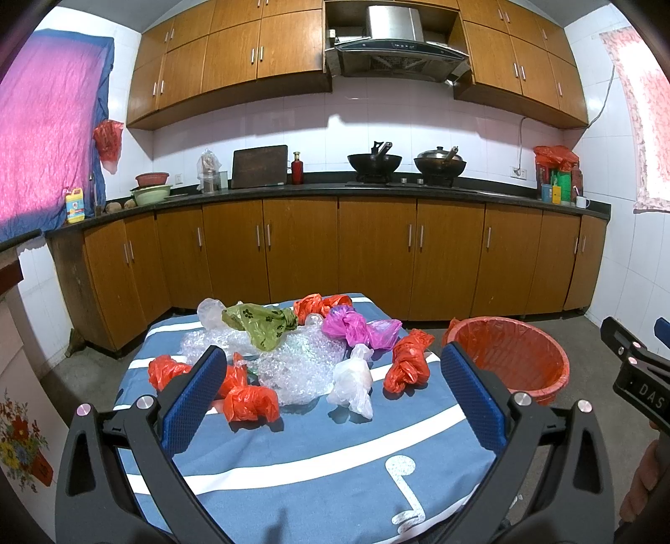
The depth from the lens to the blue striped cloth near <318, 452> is 10 in.
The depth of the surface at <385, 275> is 51 in.
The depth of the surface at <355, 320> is 17 in.
